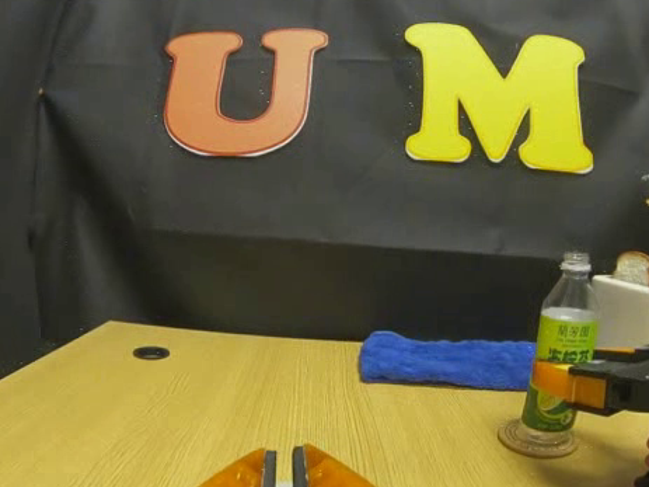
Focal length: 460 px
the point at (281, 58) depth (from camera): 31 inches
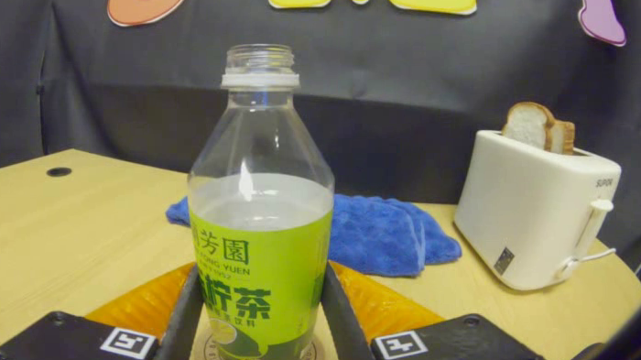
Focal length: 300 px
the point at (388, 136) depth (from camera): 17 inches
